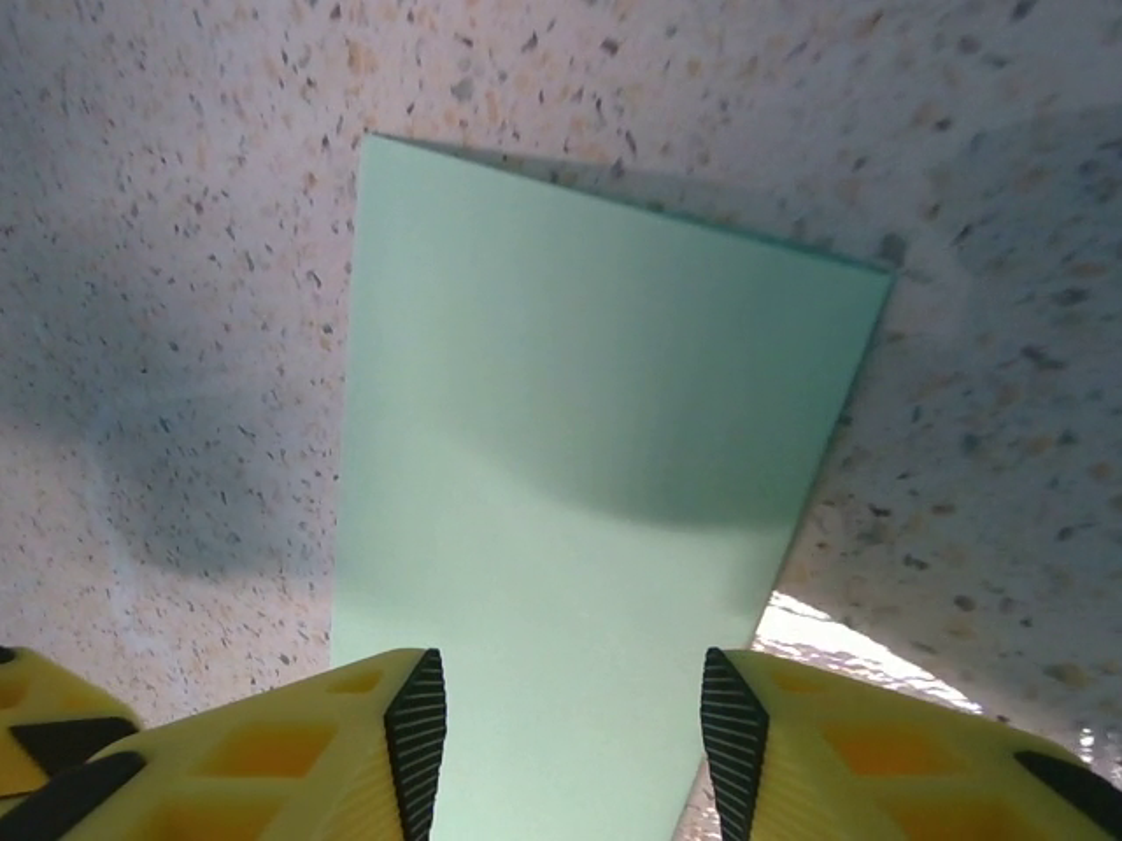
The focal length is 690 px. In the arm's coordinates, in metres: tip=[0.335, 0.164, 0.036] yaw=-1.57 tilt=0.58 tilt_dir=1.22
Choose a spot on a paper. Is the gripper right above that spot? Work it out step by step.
Paper: at (596, 473)
Spot straight below the gripper: (662, 592)
Gap right in the picture ≈ -0.013 m
Gap up in the picture ≈ 0.019 m
Picture right, in the arm's axes = (cos(yaw), sin(yaw)) = (cos(-1.57), sin(-1.57)) = (0.001, -1.000)
Picture up, in the arm's axes = (-sin(yaw), cos(yaw)) = (1.000, 0.001)
Move = gap right × picture right + gap up × picture up = -0.013 × (0.001, -1.000) + 0.019 × (1.000, 0.001) = (0.019, 0.013) m
Goal = tip + move = (0.335, 0.164) + (0.019, 0.013) = (0.354, 0.177) m
Distance to move = √(0.019² + 0.013²) = 0.023 m
Lined up (within 0.02 m)? 0.023 ≥ 0.02, so no
